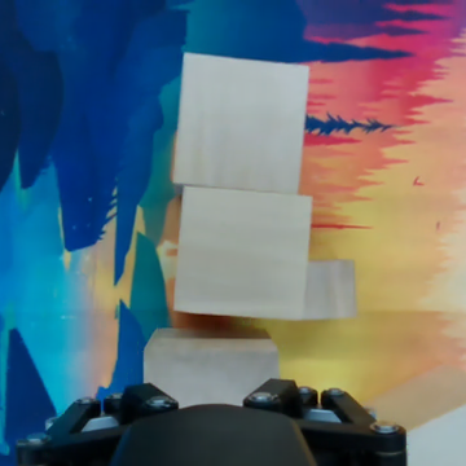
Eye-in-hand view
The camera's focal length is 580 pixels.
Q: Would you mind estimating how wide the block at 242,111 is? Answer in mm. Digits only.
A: 58
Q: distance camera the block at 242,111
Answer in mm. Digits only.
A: 273
